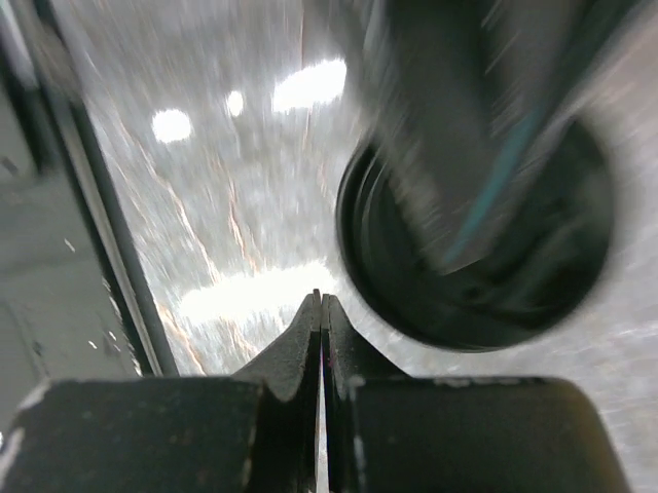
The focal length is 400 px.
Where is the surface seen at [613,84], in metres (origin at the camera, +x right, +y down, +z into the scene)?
(0.141, -0.080, 0.196)

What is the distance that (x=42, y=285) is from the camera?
25.0 cm

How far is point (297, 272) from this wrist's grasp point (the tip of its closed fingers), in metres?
0.087

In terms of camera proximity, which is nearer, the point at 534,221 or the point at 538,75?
the point at 538,75

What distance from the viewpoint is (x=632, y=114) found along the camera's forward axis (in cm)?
19.8

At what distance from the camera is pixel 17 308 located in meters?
0.255

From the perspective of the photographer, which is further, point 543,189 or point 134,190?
point 134,190

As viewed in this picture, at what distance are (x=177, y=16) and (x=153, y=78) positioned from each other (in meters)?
0.034

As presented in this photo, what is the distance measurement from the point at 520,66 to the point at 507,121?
0.037 ft

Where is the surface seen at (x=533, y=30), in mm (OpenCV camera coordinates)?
(40, -42, 76)

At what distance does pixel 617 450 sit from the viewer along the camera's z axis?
0.239 meters

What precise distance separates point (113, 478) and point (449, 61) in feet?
0.266

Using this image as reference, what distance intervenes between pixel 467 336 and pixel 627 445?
20.3 cm

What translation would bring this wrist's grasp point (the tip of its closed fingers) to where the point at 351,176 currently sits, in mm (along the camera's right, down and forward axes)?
(9, -43, -23)

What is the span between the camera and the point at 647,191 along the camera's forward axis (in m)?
0.205

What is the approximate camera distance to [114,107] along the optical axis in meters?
0.223

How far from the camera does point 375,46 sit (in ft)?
0.219

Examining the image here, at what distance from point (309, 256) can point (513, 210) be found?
0.439ft

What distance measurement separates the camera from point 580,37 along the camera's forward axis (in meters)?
0.079

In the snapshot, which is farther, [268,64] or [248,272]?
[248,272]

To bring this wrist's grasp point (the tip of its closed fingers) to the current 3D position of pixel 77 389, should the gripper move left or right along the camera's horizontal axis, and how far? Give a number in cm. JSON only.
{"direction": "left", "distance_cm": 1.9}

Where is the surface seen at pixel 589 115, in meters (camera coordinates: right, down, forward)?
(0.132, -0.066, 0.200)

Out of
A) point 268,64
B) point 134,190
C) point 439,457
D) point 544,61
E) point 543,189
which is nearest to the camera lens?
point 439,457

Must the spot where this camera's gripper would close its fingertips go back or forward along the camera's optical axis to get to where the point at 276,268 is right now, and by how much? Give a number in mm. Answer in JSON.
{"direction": "forward", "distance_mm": 86}

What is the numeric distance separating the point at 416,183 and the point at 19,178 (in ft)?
0.798

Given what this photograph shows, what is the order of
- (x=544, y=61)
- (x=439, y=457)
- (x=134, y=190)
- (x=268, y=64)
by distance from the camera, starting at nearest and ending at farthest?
(x=439, y=457)
(x=544, y=61)
(x=268, y=64)
(x=134, y=190)

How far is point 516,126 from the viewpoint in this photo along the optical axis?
88 millimetres
